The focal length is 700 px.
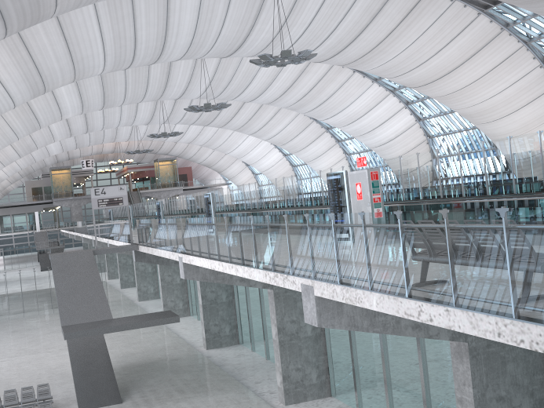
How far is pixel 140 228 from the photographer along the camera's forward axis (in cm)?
2779

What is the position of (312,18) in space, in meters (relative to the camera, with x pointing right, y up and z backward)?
(2.61, 12.16, -45.52)

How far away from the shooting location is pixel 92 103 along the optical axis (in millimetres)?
61434

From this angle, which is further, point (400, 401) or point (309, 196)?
point (309, 196)

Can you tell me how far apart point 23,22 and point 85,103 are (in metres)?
34.5

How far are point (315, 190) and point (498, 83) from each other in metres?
30.7

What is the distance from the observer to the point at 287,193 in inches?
1154

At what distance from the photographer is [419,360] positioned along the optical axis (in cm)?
1678

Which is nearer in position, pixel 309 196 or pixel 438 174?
pixel 438 174

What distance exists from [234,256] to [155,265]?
35961mm

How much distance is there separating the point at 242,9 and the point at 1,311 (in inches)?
1005

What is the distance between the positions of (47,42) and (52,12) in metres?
12.1

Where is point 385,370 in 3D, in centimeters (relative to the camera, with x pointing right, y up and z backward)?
(298, -438, -1847)

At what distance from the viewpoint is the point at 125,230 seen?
105ft

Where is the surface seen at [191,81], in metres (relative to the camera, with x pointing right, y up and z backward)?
(-7.27, 11.14, -62.73)

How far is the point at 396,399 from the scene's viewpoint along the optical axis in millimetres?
18241

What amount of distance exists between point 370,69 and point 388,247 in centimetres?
4696

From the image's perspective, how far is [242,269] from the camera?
14890 millimetres

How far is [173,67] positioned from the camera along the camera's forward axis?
59.9 metres

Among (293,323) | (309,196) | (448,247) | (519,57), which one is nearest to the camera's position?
(448,247)

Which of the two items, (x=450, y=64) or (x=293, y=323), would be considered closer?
(x=293, y=323)

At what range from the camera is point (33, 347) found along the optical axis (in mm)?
35180

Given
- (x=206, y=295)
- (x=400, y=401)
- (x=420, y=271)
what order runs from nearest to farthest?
(x=420, y=271) → (x=400, y=401) → (x=206, y=295)
